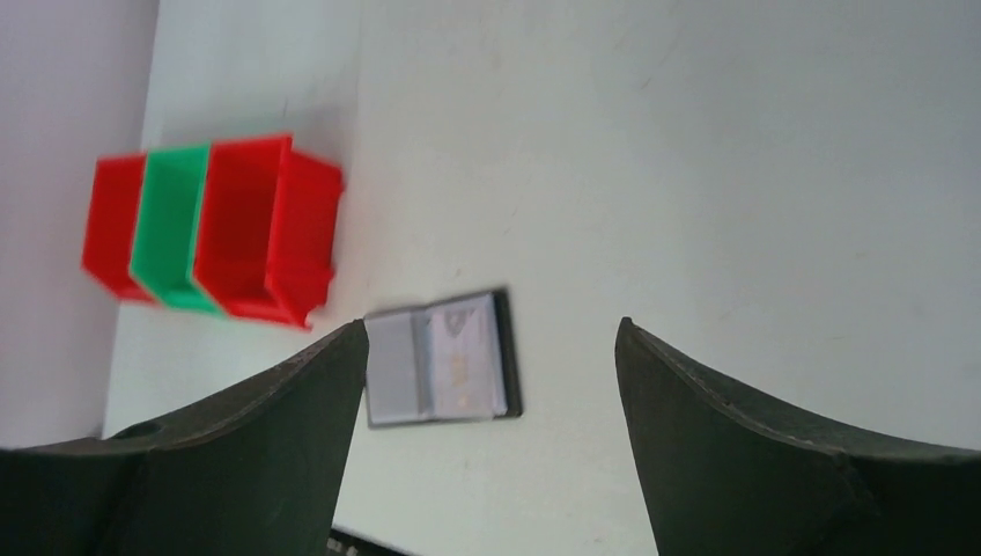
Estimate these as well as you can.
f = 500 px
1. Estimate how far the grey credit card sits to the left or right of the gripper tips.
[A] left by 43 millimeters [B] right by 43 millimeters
A
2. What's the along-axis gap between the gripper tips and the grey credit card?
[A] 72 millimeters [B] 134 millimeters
B
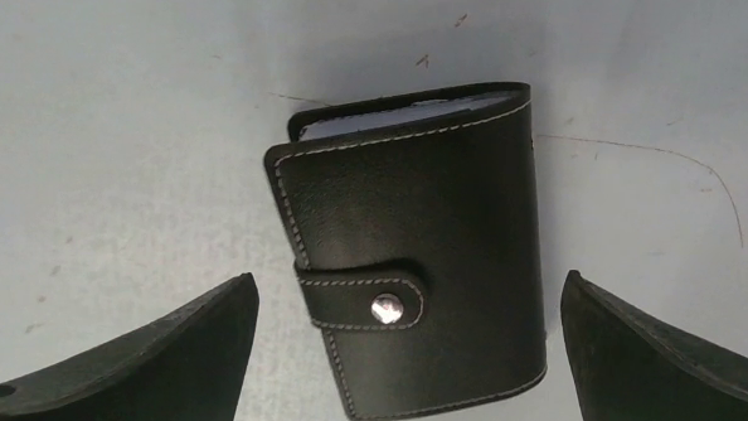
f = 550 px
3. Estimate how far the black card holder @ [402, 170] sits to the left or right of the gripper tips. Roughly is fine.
left by 1 millimeter
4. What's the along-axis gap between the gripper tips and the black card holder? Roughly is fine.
23 millimeters
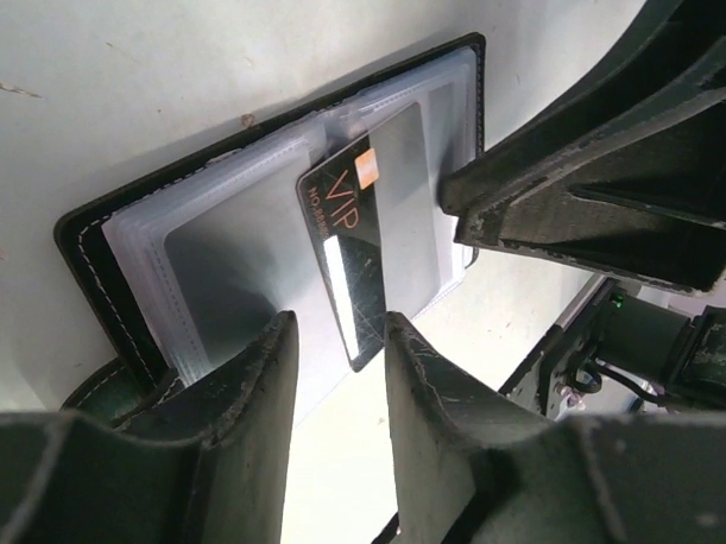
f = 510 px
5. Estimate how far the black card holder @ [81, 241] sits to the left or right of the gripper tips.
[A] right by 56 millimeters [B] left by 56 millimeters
B
